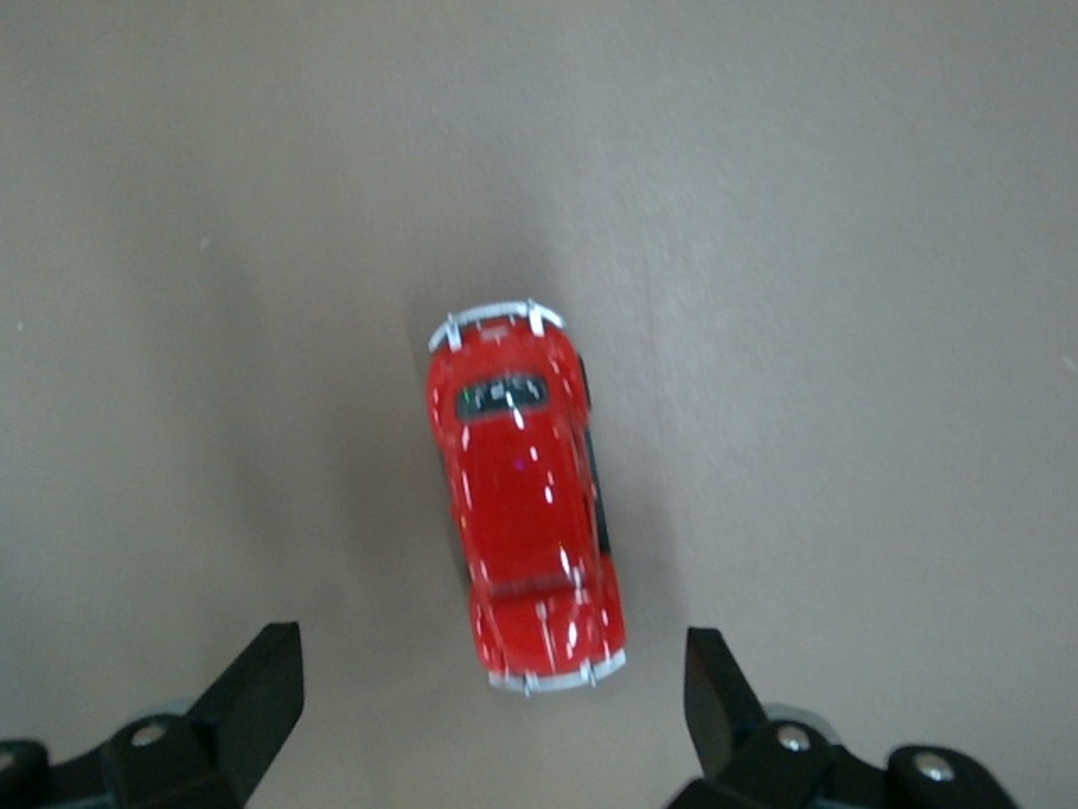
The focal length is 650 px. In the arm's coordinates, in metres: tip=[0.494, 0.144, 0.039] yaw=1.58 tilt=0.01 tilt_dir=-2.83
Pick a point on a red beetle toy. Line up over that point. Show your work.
Red beetle toy: pixel (522, 525)
Where the gripper would land: (503, 619)
Gap right in the picture ≈ 0.005 m
Gap up in the picture ≈ 0.026 m
Picture right, in the arm's axes = (cos(yaw), sin(yaw)) = (cos(1.58), sin(1.58)) = (-0.009, 1.000)
Picture up, in the arm's axes = (-sin(yaw), cos(yaw)) = (-1.000, -0.009)
Move = gap right × picture right + gap up × picture up = 0.005 × (-0.009, 1.000) + 0.026 × (-1.000, -0.009) = (-0.026, 0.005) m
Goal = tip + move = (0.494, 0.144) + (-0.026, 0.005) = (0.468, 0.149) m
Length of the move = √((-0.026)² + 0.005²) = 0.026 m
Lined up to begin with (within 0.02 m)? 0.026 ≥ 0.02, so no
